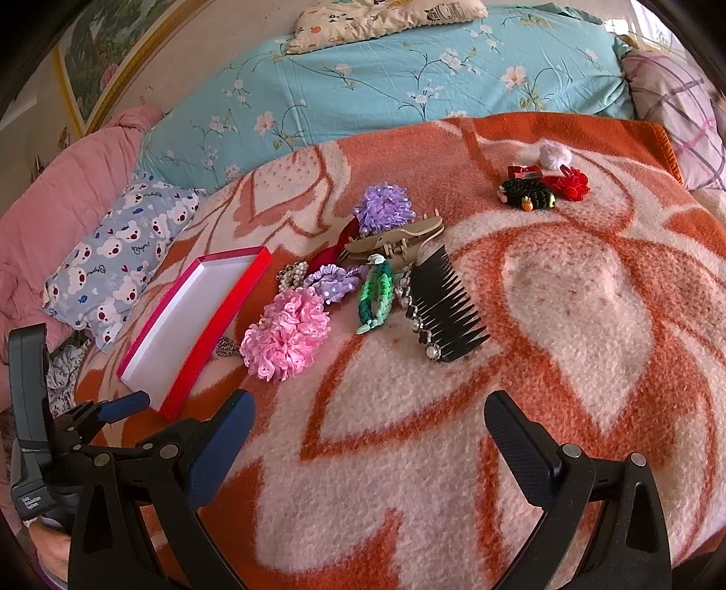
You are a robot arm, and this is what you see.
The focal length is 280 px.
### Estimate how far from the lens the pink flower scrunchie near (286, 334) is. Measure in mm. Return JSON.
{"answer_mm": 219}

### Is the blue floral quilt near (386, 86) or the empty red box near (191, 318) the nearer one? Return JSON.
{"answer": "empty red box"}

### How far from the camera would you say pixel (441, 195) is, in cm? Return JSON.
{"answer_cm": 35.0}

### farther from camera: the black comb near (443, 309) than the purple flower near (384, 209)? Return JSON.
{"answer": false}

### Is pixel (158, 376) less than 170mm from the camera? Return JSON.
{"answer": false}

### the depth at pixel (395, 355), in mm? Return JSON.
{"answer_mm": 205}

